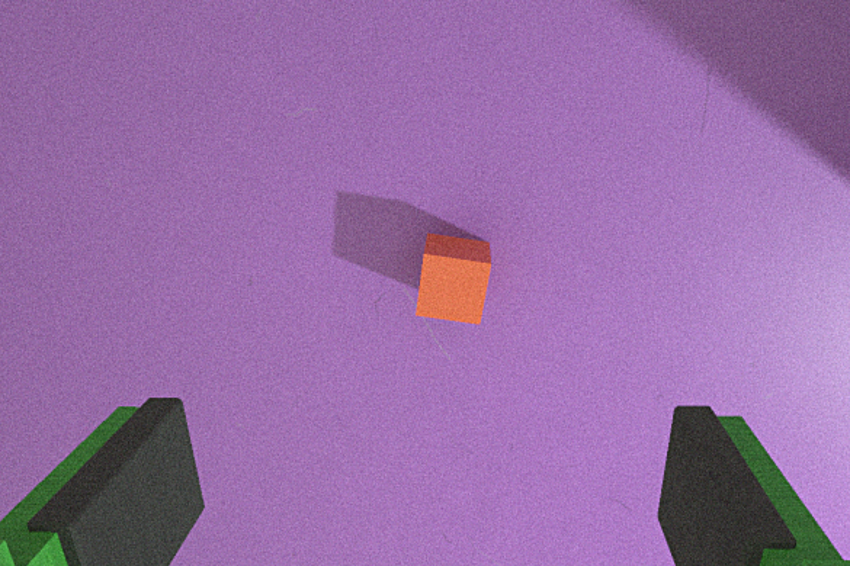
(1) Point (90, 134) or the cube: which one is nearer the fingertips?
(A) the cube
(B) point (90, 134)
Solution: A
